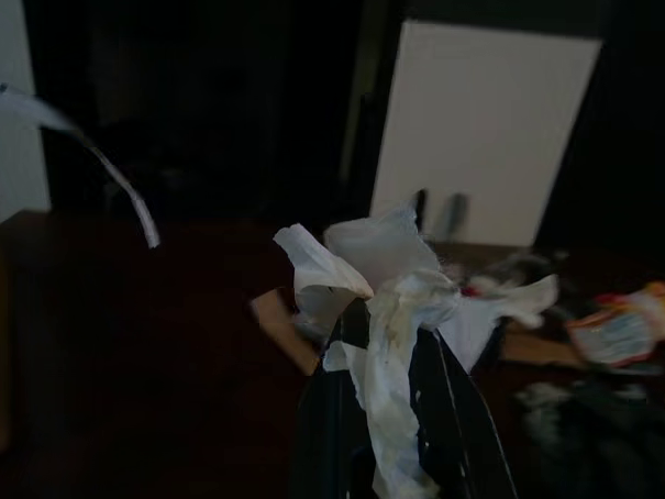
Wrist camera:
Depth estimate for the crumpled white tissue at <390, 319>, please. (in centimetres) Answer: About 8.0 centimetres
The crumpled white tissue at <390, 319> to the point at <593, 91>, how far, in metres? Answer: About 0.917 metres
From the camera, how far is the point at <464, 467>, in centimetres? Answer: About 6.2 centimetres
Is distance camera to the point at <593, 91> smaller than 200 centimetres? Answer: Yes
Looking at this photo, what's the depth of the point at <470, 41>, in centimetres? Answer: About 79.9 centimetres
